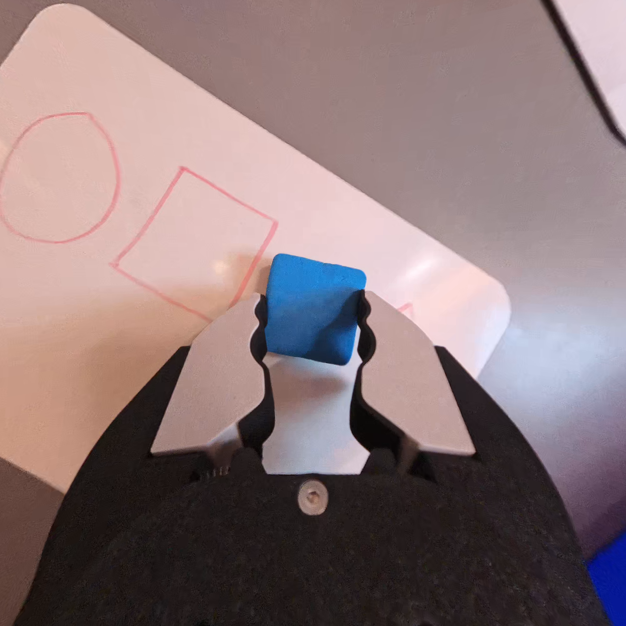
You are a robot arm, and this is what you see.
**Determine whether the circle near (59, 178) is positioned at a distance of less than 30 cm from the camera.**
yes

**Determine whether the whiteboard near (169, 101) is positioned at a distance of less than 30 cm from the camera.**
yes

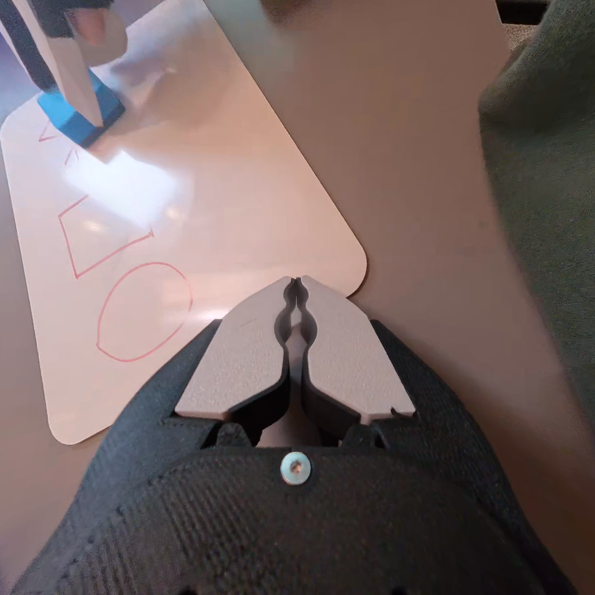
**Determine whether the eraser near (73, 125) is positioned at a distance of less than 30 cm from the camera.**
yes

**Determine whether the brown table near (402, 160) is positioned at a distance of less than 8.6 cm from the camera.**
no

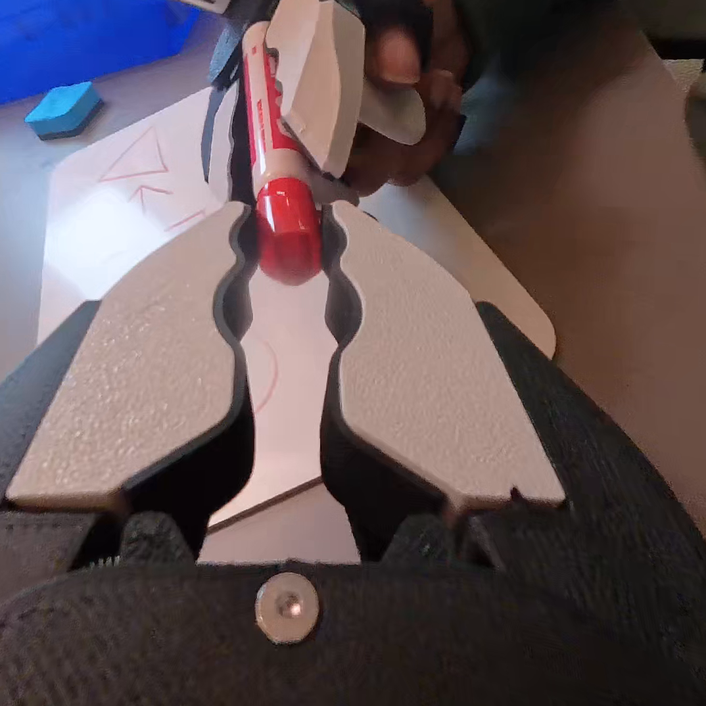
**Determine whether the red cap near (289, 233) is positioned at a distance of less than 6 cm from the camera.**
no

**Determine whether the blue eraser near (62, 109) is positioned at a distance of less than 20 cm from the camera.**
no

